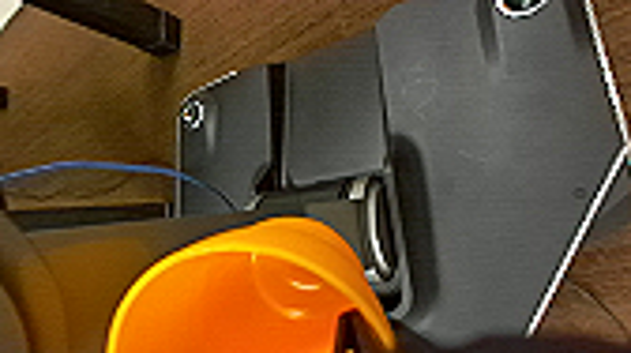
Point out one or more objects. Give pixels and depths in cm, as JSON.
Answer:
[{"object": "yellow bowl", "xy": [246, 302], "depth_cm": 16.0}]

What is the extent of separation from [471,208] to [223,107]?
1.461 feet

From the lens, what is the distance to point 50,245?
0.469 feet

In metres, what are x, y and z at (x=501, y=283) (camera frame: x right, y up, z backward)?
(0.196, -0.113, -0.356)

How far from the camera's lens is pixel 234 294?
156 millimetres

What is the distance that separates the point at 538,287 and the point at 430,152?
0.180 m

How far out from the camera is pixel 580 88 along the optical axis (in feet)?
1.147

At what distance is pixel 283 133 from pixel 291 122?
0.024 m

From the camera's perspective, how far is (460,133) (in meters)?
0.403

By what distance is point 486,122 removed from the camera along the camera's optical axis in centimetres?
39.3

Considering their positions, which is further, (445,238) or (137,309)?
(445,238)

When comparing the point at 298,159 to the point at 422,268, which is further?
the point at 298,159

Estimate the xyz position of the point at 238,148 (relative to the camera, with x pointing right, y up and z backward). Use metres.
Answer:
(-0.131, 0.049, -0.584)

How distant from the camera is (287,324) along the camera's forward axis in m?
0.163

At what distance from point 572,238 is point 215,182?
0.506 meters

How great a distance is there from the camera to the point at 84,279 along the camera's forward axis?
0.463ft

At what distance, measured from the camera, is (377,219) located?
0.356 metres

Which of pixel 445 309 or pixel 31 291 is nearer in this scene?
pixel 31 291
